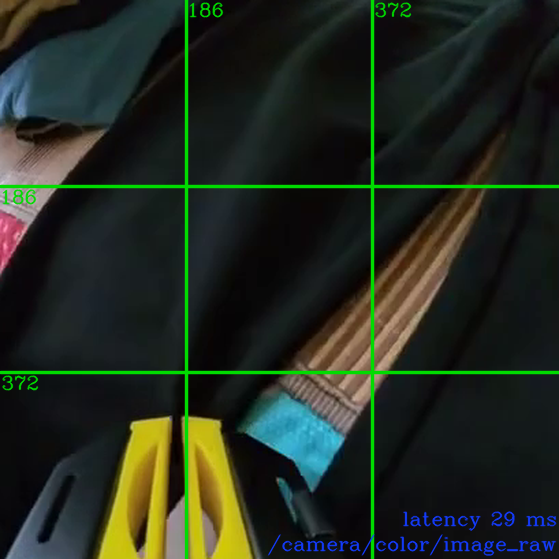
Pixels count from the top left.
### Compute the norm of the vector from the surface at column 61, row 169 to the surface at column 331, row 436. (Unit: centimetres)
36.0 cm

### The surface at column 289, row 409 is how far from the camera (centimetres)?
17.5 cm

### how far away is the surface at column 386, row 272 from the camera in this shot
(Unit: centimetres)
19.7 cm

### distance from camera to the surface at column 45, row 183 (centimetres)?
35.5 cm

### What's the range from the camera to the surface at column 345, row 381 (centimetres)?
17.3 cm

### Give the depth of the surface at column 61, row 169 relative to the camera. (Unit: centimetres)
35.7 cm

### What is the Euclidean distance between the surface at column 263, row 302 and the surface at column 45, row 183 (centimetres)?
29.6 cm

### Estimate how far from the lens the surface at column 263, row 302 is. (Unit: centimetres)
19.9 cm

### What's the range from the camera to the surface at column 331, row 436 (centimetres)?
16.2 cm

